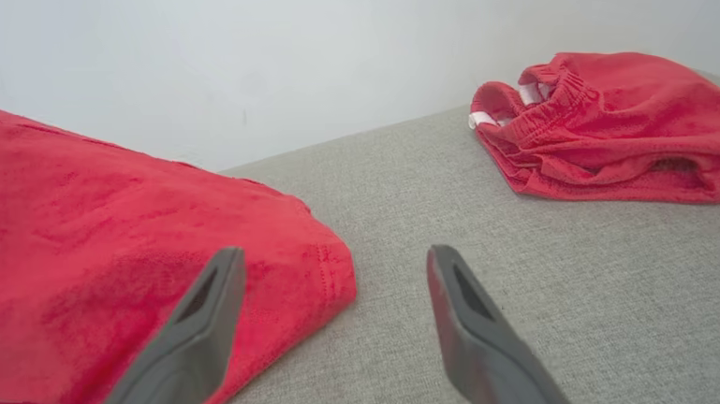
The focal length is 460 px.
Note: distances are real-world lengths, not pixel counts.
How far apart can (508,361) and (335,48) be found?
1.686 feet

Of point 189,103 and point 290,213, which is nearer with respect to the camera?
point 290,213

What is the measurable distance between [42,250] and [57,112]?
1.426ft

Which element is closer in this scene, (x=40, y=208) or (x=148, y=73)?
(x=40, y=208)

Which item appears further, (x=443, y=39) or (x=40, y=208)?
(x=443, y=39)

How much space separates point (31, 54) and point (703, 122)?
63.1 centimetres

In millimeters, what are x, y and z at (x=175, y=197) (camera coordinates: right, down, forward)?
(-82, -2, 202)

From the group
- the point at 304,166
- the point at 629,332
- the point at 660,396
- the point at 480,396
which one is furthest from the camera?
the point at 304,166

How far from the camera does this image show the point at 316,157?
0.393 meters

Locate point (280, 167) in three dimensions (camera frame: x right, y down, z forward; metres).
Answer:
(-0.068, -0.029, 0.392)

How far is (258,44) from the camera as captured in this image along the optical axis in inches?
20.95

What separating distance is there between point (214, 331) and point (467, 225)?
0.647 feet

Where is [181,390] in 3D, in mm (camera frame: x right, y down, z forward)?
(-29, 30, 72)

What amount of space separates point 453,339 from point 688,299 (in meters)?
0.162

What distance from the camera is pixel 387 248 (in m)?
0.258

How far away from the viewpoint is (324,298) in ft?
0.673

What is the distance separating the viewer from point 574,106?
25.7 centimetres

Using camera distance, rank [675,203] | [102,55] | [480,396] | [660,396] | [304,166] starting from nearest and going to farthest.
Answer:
[480,396], [660,396], [675,203], [304,166], [102,55]

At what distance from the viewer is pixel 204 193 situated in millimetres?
208

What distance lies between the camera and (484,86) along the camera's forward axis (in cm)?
33.7

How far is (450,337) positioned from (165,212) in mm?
153

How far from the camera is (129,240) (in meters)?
0.189

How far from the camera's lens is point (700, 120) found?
0.264 m
